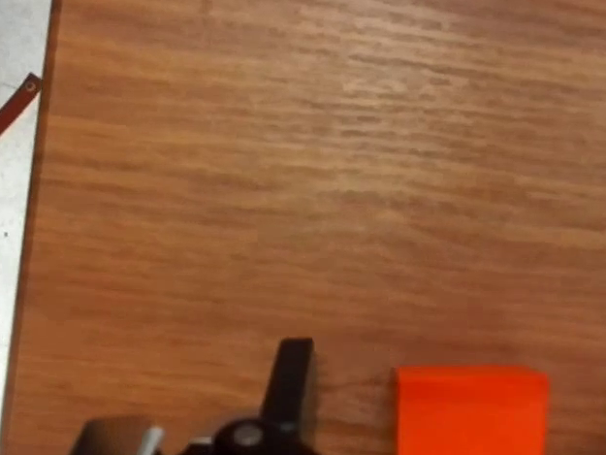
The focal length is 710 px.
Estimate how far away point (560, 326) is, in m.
0.18
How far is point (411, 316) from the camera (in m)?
0.17
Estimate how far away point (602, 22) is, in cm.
18.0
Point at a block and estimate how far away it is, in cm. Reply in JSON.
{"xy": [472, 447], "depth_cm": 15.4}
